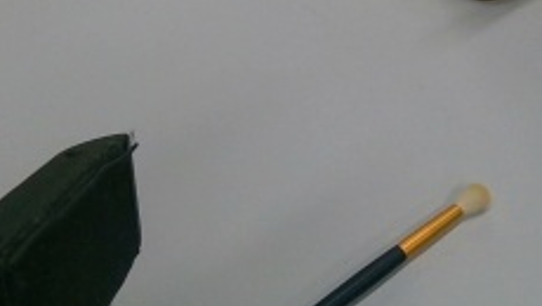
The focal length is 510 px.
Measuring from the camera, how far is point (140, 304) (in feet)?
0.676

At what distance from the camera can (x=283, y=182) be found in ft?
0.788

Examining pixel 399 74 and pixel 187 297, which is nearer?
pixel 187 297

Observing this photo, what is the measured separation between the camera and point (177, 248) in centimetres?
22.1

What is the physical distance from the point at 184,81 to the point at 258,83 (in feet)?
0.130

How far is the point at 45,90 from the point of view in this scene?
0.278m

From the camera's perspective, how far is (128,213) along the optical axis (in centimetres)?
9.0

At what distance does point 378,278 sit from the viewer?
0.207 m

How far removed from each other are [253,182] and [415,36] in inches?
5.62

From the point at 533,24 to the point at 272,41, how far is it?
16.7 centimetres

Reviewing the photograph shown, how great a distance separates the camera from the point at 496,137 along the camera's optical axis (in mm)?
255

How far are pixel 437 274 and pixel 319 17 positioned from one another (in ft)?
0.575

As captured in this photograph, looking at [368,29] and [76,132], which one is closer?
[76,132]

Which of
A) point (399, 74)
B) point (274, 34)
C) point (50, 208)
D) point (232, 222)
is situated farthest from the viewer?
point (274, 34)

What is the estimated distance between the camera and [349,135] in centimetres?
25.7

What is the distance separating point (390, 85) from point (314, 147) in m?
0.061

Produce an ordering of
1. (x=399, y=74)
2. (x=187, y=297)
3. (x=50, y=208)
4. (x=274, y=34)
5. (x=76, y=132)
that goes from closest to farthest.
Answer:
(x=50, y=208)
(x=187, y=297)
(x=76, y=132)
(x=399, y=74)
(x=274, y=34)

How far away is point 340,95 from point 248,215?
0.087m

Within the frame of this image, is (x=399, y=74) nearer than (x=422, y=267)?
No

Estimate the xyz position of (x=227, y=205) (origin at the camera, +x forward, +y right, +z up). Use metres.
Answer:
(0.233, -0.019, -0.023)

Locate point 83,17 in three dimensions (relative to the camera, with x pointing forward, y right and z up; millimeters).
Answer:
(316, -113, 83)

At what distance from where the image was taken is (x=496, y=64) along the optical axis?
0.946 ft

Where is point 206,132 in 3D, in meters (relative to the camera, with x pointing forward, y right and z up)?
(0.259, -0.032, 0.010)
